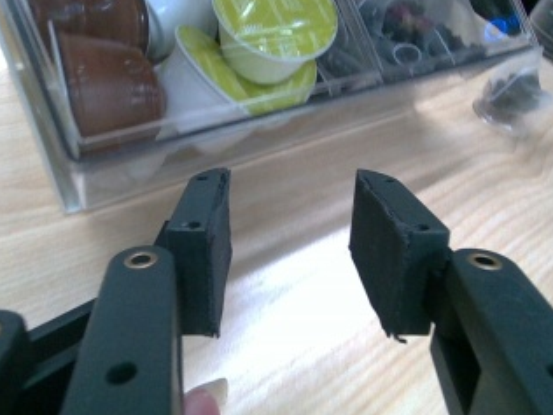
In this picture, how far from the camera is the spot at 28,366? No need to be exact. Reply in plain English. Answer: Judging by eye, the spot at 28,366 is 6 cm from the camera.
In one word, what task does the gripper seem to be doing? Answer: Grasping
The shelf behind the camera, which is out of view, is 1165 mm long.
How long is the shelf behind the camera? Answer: 1165 mm
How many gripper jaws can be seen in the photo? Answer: There are two gripper jaws.
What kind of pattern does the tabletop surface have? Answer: Light wood grain
